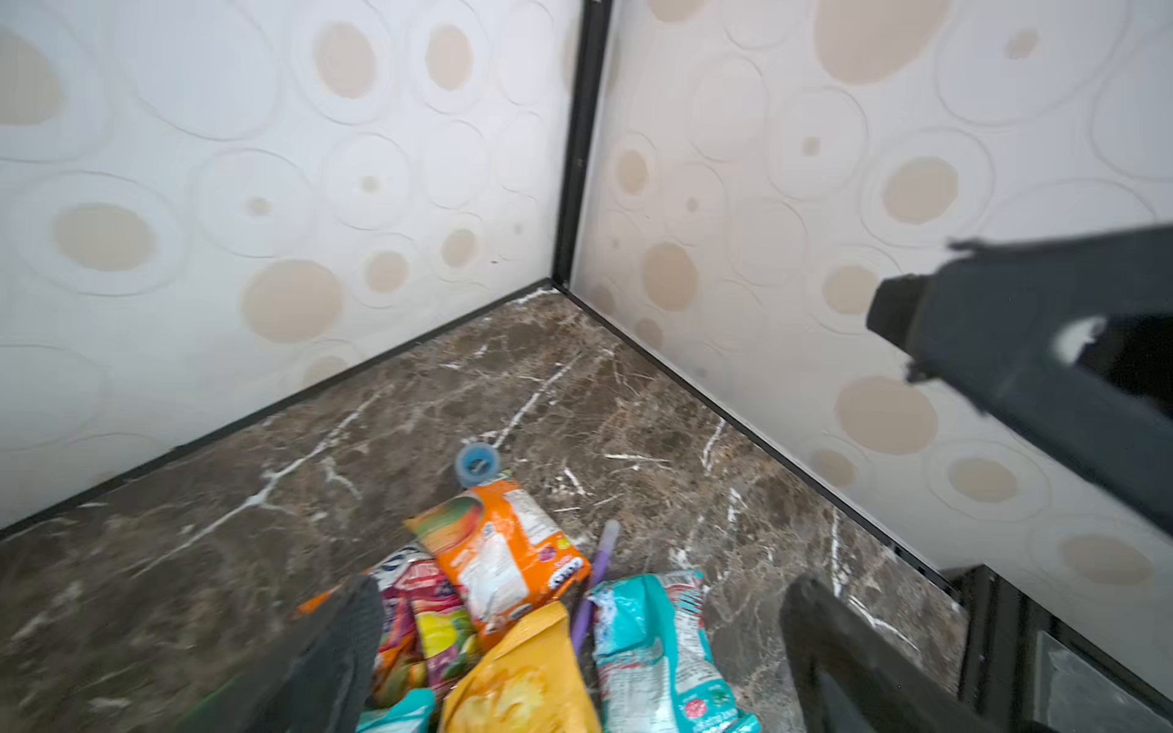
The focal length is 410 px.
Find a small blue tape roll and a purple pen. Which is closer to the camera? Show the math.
Small blue tape roll: pixel (475, 462), depth ~ 48.0 cm
Purple pen: pixel (604, 553), depth ~ 42.8 cm
Depths: 42.8 < 48.0
Closer: purple pen
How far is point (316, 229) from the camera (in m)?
0.456
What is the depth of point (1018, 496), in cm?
44.8
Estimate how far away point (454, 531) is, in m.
0.375
